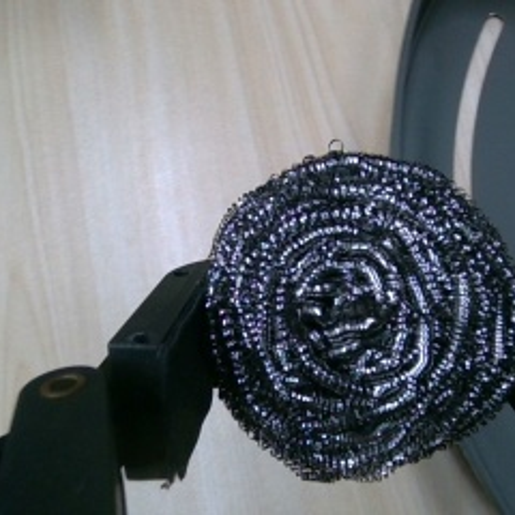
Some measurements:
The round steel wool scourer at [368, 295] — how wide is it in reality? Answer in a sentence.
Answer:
It measures about 0.048 m.
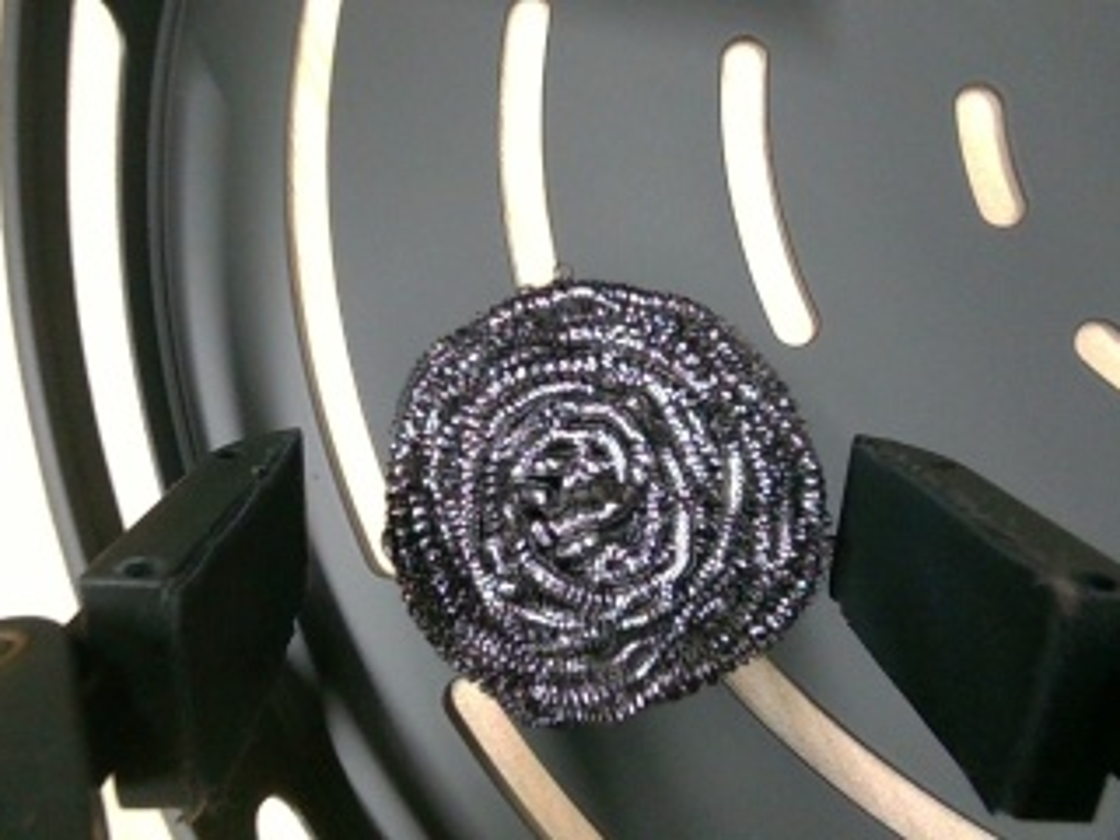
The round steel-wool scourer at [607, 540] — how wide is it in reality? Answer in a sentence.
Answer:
It measures about 0.053 m.
